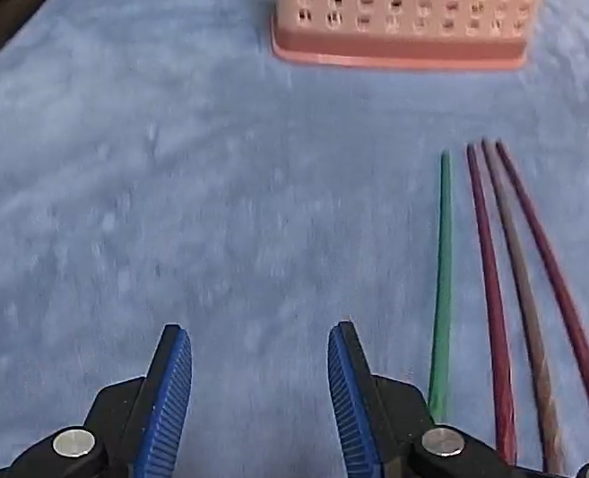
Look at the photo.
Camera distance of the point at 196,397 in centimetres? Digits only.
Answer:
21.2
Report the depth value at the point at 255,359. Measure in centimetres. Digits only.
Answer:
22.4
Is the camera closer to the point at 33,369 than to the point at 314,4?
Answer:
Yes
